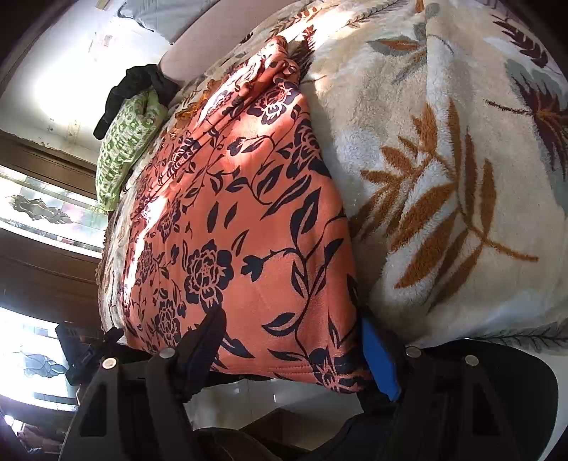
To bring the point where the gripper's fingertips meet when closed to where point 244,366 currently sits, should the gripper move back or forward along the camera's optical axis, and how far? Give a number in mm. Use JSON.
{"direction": "forward", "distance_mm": 38}

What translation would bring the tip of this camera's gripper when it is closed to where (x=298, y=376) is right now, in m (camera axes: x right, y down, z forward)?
(0.006, 0.056, 0.011)

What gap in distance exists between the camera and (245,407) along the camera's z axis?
68.3 cm

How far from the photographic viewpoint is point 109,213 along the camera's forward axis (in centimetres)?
75.2

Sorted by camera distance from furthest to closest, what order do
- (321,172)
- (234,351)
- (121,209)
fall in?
(121,209) > (234,351) > (321,172)

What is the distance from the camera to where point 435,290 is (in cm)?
9.8

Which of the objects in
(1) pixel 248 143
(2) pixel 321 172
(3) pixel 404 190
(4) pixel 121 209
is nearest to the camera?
(3) pixel 404 190

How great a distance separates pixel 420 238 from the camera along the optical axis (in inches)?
3.66

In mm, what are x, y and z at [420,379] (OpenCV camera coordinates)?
(46, 45, 56)

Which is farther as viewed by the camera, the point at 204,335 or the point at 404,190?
the point at 404,190

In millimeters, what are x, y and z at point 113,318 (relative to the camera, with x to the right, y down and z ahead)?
(-496, 194, 447)

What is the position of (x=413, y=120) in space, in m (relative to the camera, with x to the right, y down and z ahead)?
(0.085, -0.089, 0.111)

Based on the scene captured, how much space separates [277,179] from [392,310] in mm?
126

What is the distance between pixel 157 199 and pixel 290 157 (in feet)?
0.89

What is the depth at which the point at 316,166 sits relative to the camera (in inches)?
5.45

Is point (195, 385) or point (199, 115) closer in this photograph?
point (195, 385)

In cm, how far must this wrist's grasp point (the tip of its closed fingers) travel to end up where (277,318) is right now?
1.9

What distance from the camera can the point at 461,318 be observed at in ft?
0.29

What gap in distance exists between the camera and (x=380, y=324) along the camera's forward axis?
0.09 m

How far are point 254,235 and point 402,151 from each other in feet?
0.40

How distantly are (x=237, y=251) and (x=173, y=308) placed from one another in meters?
0.13

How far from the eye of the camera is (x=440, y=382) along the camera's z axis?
0.182ft

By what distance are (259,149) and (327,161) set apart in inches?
3.18

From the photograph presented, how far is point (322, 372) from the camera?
125 millimetres

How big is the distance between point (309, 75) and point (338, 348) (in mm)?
277

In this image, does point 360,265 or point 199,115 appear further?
point 199,115

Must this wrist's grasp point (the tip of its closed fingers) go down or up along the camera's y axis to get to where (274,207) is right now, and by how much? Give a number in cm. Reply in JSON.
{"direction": "up", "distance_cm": 6.8}
